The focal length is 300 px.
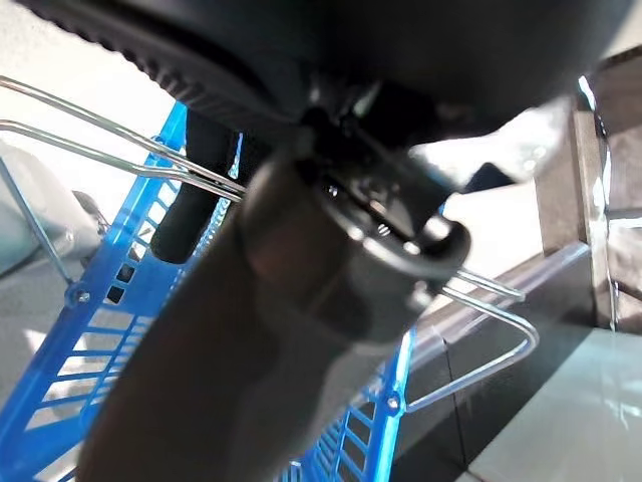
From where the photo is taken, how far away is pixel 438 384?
2.034ft

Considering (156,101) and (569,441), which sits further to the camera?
(569,441)

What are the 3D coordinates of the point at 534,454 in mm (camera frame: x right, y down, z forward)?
(487, 456, 688)

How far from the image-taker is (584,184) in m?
1.02

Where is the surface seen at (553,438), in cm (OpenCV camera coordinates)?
(55.1, 43.4, 71.2)

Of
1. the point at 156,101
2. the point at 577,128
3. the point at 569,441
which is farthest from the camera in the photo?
the point at 577,128

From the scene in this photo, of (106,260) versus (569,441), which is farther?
(569,441)

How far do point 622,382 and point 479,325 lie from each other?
0.52m

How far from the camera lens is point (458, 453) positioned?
0.66 meters

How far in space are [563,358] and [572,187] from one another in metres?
0.59

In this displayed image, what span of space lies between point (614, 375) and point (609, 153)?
0.82 metres

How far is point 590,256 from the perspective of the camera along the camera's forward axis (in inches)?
41.71

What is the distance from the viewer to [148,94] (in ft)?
1.64

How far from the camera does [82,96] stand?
446 mm

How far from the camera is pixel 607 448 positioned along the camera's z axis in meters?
0.66

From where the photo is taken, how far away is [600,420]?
0.73 meters

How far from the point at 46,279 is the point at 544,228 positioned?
4.787 ft
